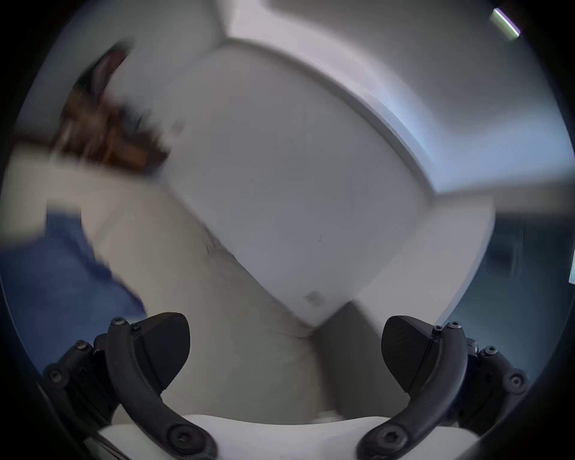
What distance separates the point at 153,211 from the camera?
2.777ft

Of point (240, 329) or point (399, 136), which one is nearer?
point (240, 329)

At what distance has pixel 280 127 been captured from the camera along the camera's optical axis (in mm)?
1370

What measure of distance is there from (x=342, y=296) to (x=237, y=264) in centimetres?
99.7

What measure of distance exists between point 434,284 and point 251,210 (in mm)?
1529

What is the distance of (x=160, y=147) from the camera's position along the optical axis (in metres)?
1.19

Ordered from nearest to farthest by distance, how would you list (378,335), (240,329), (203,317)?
(203,317)
(240,329)
(378,335)

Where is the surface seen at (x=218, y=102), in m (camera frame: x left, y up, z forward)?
(0.701, 1.301, 1.323)

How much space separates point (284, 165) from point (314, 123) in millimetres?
520

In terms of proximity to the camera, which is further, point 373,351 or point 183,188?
point 183,188

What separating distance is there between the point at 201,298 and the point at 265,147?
1.26 m

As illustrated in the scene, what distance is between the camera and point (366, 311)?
116.7 cm

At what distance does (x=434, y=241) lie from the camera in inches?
43.95

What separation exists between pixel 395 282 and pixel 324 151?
4.255 feet

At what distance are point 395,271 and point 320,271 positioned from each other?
0.69m

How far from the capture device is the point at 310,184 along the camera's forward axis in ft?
4.63

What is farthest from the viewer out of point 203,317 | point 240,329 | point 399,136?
point 399,136

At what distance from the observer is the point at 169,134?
1.32 metres

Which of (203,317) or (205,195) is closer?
(203,317)

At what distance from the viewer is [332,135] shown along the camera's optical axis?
4.581ft

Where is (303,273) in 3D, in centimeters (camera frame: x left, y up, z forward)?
(-14.0, -37.6, 145.1)

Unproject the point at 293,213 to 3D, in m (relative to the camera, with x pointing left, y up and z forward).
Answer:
(-0.047, 0.143, 1.417)

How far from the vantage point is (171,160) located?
1.34 metres
